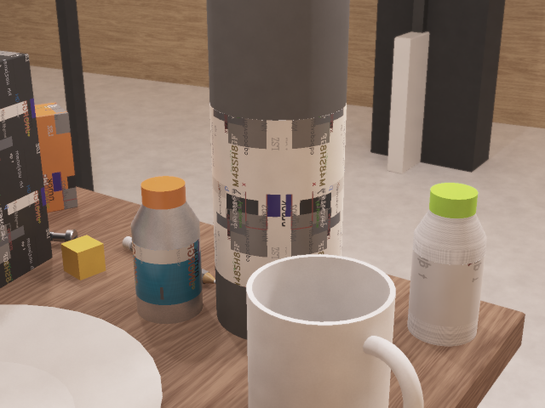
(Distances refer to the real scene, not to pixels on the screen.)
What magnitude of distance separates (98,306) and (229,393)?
147mm

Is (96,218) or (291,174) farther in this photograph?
(96,218)

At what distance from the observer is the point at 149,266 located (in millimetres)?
543

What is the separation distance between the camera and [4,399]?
471mm

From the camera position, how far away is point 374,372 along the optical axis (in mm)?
415

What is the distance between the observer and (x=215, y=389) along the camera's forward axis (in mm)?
486

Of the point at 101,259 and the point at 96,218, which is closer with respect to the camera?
the point at 101,259

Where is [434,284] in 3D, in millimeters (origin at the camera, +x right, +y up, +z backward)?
(105, -52, -516)

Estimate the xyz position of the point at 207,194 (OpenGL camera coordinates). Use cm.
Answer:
(-20.8, 3.1, -254.8)

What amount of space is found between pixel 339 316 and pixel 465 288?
0.309ft

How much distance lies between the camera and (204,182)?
8.686ft

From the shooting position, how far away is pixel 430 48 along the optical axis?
266.8cm

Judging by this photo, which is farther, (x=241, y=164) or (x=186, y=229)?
(x=186, y=229)

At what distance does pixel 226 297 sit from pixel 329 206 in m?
0.096

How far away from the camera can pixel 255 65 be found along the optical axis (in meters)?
0.464

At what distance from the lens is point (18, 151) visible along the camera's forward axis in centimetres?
59.9
